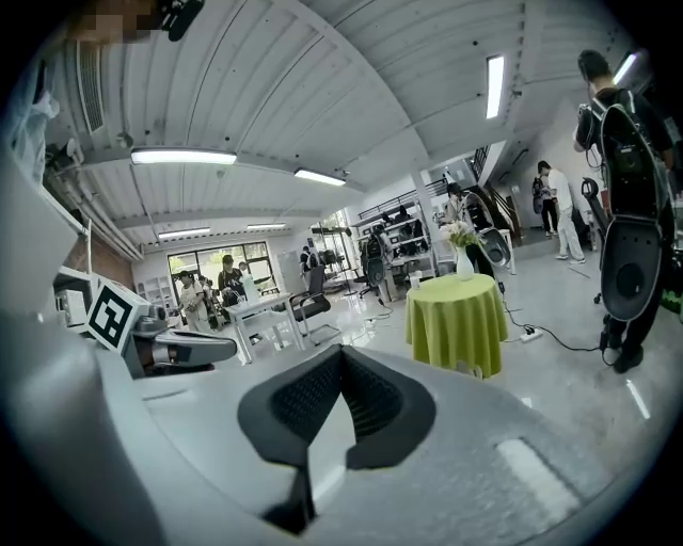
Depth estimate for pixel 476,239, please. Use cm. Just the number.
76
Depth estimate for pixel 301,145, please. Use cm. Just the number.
210
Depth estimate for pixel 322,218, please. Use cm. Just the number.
525
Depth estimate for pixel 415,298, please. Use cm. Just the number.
81
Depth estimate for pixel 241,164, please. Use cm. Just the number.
185
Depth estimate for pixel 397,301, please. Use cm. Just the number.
276
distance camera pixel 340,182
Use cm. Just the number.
305
